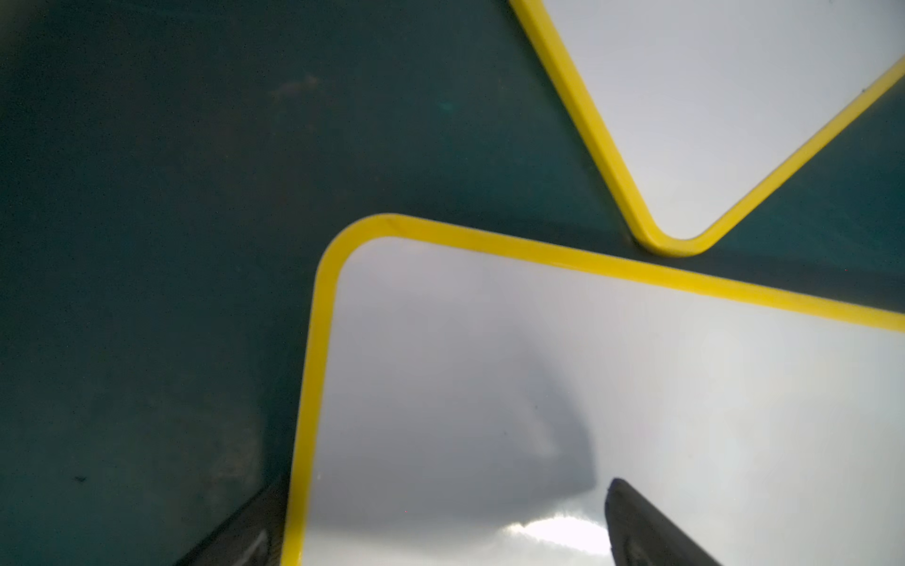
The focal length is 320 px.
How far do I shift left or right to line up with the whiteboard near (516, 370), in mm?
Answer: right 21 mm
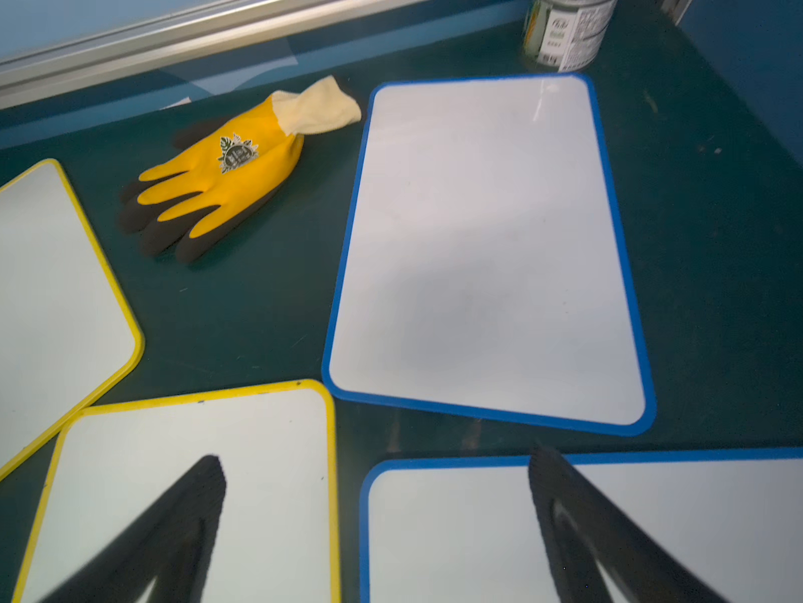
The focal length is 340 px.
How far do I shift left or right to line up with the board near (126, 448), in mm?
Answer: left 183 mm
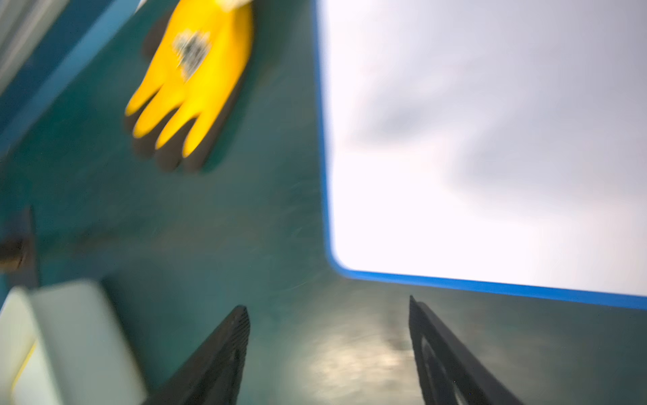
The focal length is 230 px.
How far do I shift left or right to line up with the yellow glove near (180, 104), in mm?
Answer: left 137 mm
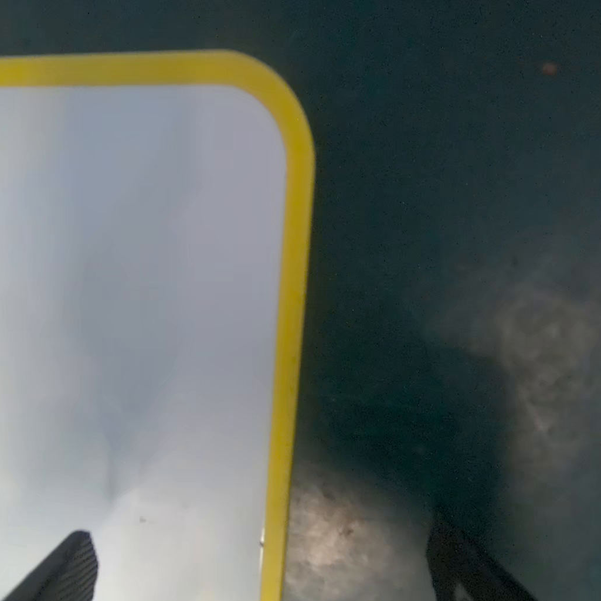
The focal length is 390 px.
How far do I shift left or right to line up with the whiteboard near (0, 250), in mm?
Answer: left 71 mm
